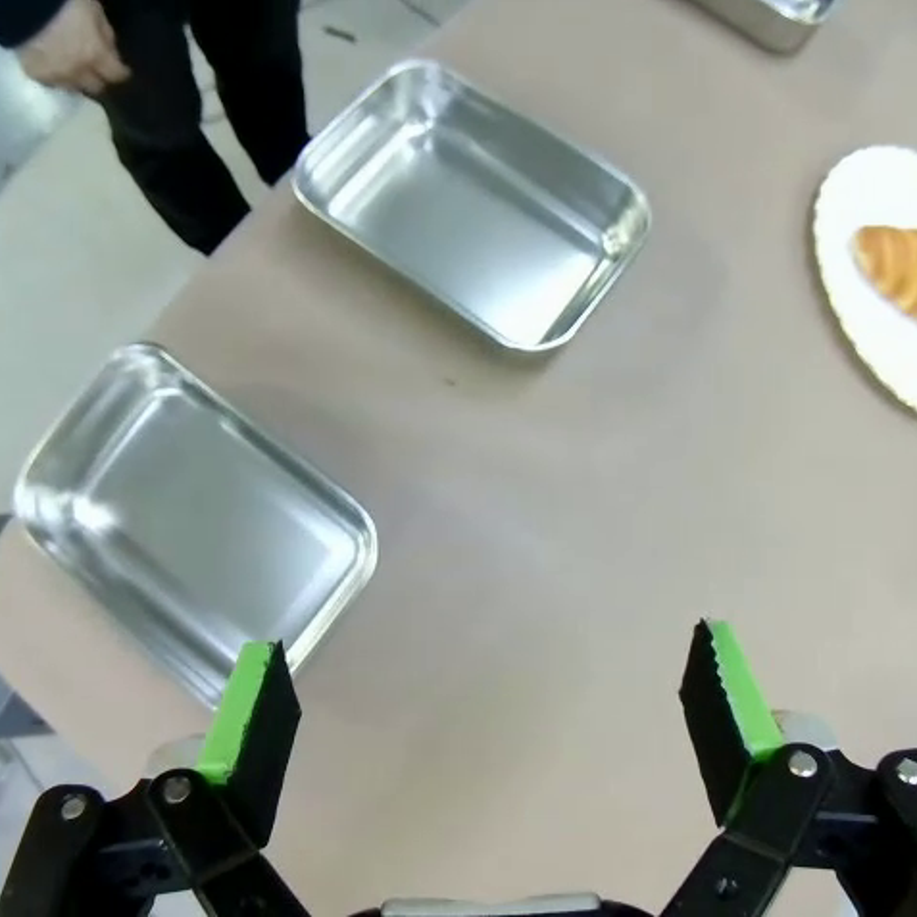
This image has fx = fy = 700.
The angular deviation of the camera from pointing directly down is 10 deg.
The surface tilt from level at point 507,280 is 3 deg.
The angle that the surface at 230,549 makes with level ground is 2 deg.
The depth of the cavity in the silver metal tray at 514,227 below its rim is 2.1 inches.
